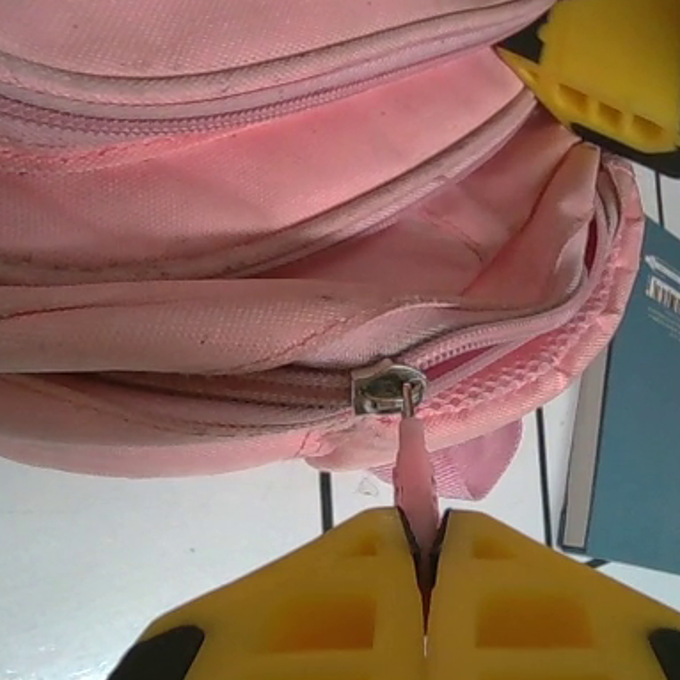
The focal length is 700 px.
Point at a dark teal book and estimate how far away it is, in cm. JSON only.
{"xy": [650, 400], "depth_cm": 30.3}
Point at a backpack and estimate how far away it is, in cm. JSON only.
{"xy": [205, 176], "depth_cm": 11.8}
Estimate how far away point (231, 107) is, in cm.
11.5
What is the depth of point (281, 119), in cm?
12.6
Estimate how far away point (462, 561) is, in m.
0.079
